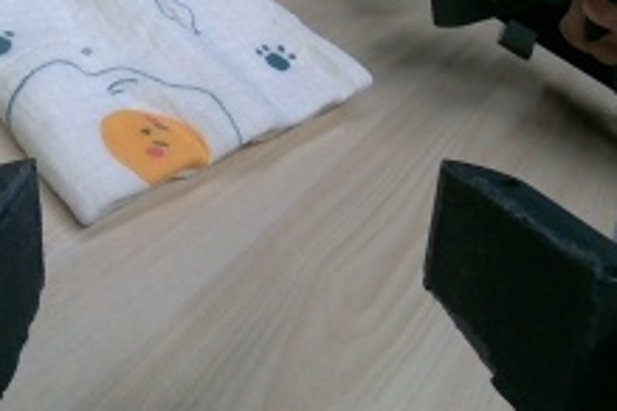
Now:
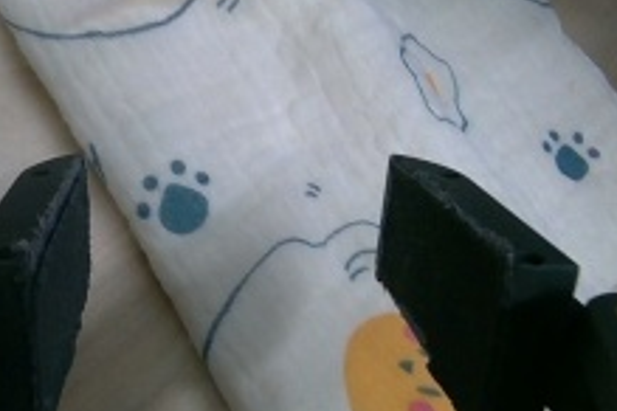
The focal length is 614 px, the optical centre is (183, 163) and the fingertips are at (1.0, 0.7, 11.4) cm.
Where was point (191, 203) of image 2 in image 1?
[1, 43]
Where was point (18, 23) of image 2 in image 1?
out of view
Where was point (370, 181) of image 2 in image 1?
[126, 50]
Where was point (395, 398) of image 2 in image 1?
[137, 144]
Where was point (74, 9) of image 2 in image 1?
out of view
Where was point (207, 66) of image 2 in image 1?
out of view
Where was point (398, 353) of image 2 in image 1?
[140, 125]
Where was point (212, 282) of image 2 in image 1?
[11, 75]
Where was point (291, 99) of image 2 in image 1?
[74, 10]
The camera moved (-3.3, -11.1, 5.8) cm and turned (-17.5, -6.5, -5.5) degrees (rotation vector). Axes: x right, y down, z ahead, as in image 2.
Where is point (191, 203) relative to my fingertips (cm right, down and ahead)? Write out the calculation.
Match in image 1: (1, 43)
Lens distortion: small
With the camera's turn undone = (1, 43) rotated by (17.5, 6.5, 5.5) degrees = (81, -180)
Shift in y = -180 - 203 = -383 px
Pixels from centre = -180 - 163 = -343 px
Depth = (focal length * move down - pixels from centre * move ahead) / shift = (614 * (-11.1) - (-343) * 5.8) / (-383) = (-6815.4 - (-1989.4)) / (-383) = -4826 / (-383) = 12.6 cm
Right of the camera = (x - centre x) * depth / focal length = (191 - 183) * 12.6 / 614 = 0.2 cm
Down from the camera = (y - centre y) * depth / focal length = (203 - 163) * 12.6 / 614 = 0.8 cm
Offset = (right, down, depth) - fingertips = (0.2, 0.8, 12.6) - (1.0, 0.7, 11.4) = (-0.8, 0.1, 1.2) cm
Between the fingers? maybe
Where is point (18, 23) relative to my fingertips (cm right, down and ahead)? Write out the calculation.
Match in image 1: out of view, so can't triangulate
Depth by eye ≈ 13.7 cm
Right of the camera = (x - centre x) * depth / focal length = (18 - 183) * 13.7 / 614 = -3.7 cm
Down from the camera = (y - centre y) * depth / focal length = (23 - 163) * 13.7 / 614 = -3.1 cm
Offset = (right, down, depth) - fingertips = (-3.7, -3.1, 13.7) - (1.0, 0.7, 11.4) = (-4.7, -3.8, 2.3) cm
Between the fingers? no
